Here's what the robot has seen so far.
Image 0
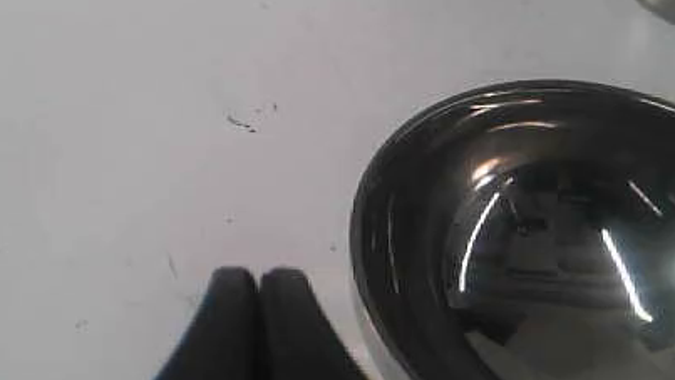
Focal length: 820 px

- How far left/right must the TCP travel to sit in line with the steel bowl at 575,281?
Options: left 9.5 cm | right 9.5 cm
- right 9.5 cm
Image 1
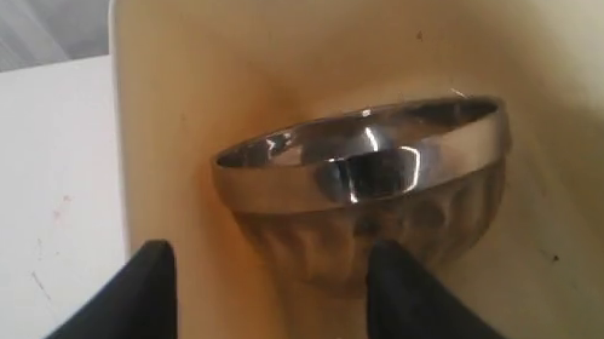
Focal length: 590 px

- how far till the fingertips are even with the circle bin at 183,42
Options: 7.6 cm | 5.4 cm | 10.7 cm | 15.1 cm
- 15.1 cm
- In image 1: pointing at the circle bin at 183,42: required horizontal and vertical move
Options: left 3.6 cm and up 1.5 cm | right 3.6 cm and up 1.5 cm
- left 3.6 cm and up 1.5 cm
